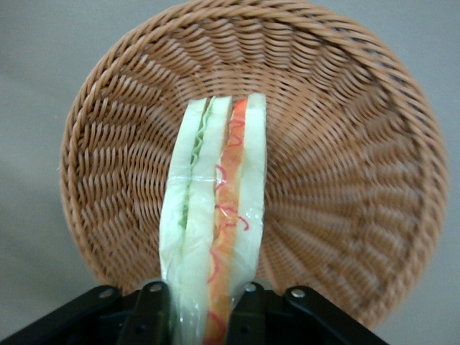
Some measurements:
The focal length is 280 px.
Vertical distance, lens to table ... 25.4 cm.
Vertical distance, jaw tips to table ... 11.2 cm.
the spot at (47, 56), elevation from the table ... 0.0 cm.
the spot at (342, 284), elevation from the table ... 3.3 cm.
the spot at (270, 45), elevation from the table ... 3.4 cm.
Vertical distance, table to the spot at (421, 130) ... 5.9 cm.
